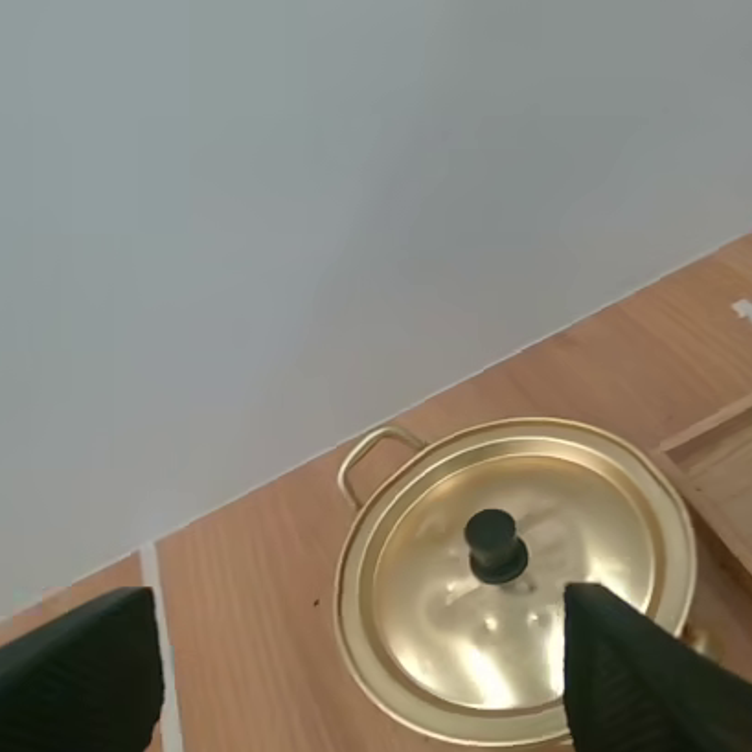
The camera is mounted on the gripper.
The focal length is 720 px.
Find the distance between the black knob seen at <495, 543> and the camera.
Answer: 30.8 cm
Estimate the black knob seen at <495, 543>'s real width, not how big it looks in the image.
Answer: 2.5 cm
